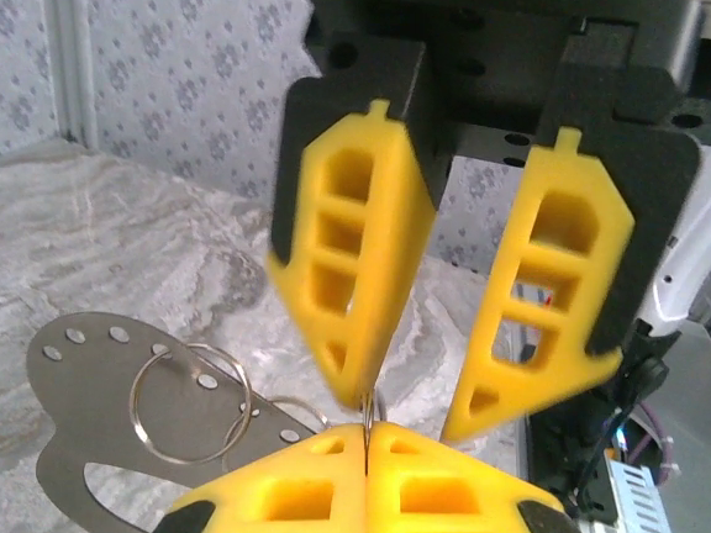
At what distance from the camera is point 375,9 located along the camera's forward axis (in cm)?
9.5

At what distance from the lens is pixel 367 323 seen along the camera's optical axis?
0.328 ft

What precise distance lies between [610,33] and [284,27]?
0.66m

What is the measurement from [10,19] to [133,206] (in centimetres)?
31.2

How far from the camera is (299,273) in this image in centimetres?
10.3

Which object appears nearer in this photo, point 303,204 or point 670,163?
point 670,163

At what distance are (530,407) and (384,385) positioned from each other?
0.38 metres

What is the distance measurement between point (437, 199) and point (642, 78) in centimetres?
6.8

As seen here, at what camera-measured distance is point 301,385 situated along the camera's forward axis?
438 mm

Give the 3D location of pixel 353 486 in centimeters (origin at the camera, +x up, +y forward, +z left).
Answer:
(-3.1, 6.7, 0.0)

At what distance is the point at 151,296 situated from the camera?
19.38 inches

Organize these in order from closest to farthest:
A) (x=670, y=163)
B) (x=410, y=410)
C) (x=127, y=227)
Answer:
1. (x=670, y=163)
2. (x=410, y=410)
3. (x=127, y=227)

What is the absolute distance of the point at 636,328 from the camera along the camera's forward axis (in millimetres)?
363

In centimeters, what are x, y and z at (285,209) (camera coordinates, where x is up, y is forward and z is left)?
(1.2, 10.2, 1.5)

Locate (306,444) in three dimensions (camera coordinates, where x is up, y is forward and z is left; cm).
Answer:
(-3.0, 8.0, 0.8)

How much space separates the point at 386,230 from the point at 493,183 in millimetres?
629

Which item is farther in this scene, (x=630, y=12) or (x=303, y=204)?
(x=303, y=204)

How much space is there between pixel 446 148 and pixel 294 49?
2.001ft

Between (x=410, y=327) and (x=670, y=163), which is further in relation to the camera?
(x=410, y=327)

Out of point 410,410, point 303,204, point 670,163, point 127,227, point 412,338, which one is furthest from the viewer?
point 127,227

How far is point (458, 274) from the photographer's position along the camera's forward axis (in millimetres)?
663

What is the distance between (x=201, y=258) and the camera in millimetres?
564

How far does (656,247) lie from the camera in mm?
80
